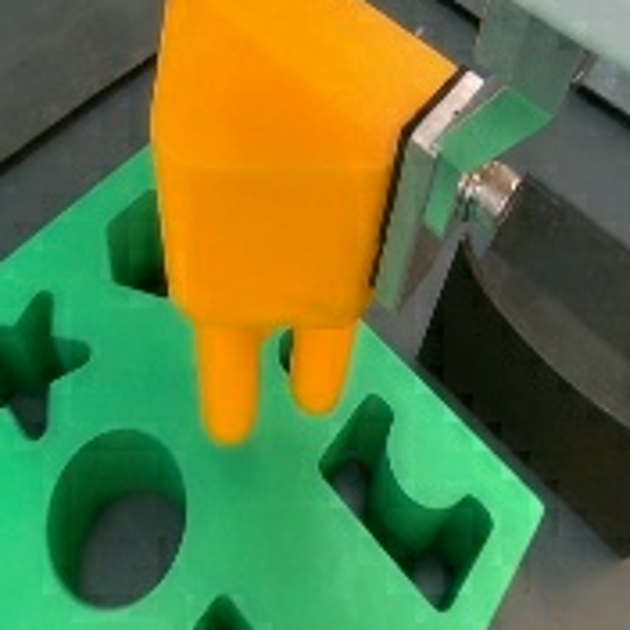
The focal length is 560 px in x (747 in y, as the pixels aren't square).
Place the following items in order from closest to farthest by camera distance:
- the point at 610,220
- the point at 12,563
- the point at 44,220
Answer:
the point at 12,563 < the point at 44,220 < the point at 610,220

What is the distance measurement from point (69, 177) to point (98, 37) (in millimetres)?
84

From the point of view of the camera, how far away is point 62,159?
347 millimetres

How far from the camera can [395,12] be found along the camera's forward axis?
45.6 cm

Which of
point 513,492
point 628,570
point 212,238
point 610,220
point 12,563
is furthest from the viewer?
point 610,220

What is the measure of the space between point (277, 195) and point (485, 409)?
0.702 feet

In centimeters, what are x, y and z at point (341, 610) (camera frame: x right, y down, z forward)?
(0.9, 7.9, 20.4)

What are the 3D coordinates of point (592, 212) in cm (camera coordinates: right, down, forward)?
(17.9, -5.0, 37.9)

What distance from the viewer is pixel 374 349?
0.254 meters

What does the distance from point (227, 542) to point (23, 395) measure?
130 mm

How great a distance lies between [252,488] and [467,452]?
89mm

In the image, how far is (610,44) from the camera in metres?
0.069

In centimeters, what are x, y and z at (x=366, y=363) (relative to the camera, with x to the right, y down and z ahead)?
(2.2, 1.6, 25.0)

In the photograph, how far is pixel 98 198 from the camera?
273 millimetres

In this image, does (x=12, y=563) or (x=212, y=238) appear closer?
(x=212, y=238)

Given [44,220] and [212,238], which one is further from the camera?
[44,220]

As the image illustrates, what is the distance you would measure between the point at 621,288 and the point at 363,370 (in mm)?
164

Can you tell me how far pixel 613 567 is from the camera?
0.277 meters

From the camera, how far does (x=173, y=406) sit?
0.229 meters

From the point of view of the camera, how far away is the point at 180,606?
19.7 centimetres

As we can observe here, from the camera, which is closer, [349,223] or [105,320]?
[349,223]

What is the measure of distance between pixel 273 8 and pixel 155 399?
0.468 feet

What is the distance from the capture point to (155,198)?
286mm
